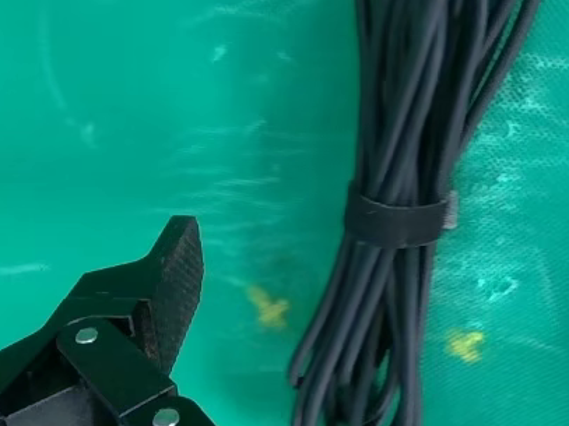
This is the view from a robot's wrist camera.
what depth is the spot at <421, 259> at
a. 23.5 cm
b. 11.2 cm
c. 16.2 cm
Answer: c.
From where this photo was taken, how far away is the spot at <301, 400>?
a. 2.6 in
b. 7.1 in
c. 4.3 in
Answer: b.
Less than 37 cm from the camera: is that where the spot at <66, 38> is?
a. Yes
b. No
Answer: a.
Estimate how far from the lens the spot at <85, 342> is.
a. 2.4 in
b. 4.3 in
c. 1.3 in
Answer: b.
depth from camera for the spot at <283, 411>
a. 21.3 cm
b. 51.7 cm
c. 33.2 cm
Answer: a.
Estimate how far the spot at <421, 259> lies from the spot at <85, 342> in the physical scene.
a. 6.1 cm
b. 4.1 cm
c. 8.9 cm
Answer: c.
